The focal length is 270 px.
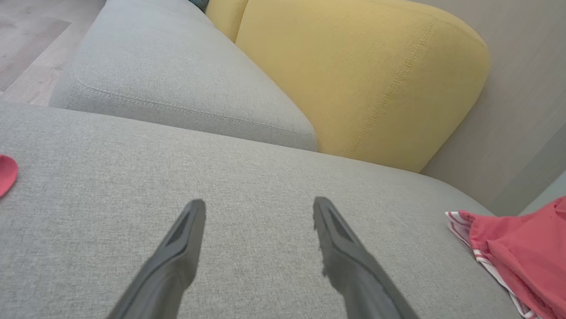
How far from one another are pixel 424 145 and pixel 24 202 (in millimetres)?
790

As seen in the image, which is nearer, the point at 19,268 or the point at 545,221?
the point at 19,268

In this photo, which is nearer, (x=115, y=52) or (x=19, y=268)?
(x=19, y=268)

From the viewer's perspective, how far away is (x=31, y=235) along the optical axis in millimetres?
144

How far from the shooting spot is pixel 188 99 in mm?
514

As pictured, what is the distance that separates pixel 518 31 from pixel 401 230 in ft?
2.237

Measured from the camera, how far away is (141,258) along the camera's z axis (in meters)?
0.161

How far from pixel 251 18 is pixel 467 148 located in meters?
1.068

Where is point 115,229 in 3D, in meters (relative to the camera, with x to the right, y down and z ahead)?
(-0.113, 0.047, 0.170)

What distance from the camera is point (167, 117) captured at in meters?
0.484

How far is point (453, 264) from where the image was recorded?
1.015ft

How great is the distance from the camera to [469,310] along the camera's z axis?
0.254 metres

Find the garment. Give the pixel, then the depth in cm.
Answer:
(543,260), 30.0 cm

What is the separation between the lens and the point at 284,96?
0.812m

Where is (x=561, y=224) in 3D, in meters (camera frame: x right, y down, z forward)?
(0.335, 0.078, 0.336)

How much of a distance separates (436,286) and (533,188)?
0.620 metres

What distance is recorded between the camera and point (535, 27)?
66.8cm
